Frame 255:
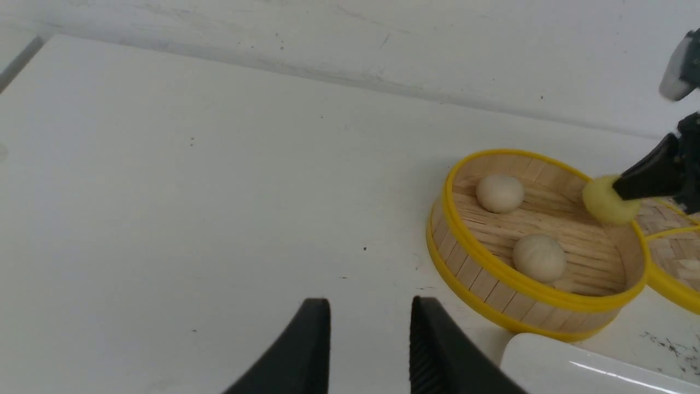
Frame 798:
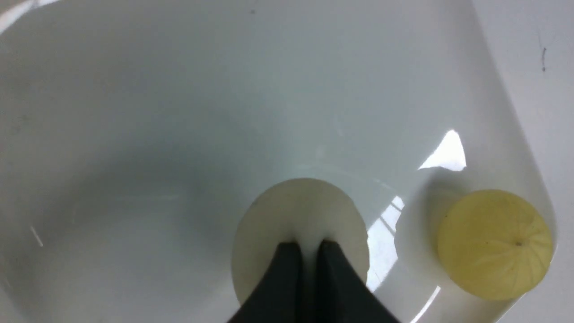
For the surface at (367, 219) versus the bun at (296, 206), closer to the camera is the bun at (296, 206).
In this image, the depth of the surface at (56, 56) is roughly 13.7 cm.
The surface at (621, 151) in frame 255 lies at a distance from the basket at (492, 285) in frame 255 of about 44.1 cm.
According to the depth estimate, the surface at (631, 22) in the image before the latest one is 68.4 cm from the camera.
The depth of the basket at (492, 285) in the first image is 45.8 cm.
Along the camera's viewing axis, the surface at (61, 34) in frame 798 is 13.7 cm out.
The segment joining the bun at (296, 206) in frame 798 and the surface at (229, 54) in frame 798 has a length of 7.6 cm.
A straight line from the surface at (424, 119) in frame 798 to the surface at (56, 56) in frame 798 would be 16.2 cm long.
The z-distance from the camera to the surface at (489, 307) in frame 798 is 22.0 cm.
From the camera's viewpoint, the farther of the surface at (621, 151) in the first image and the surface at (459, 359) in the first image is the surface at (621, 151) in the first image.
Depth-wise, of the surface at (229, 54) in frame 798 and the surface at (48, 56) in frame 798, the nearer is the surface at (48, 56) in frame 798.
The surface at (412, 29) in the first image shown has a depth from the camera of 69.0 cm.
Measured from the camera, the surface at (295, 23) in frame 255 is 68.2 cm away.
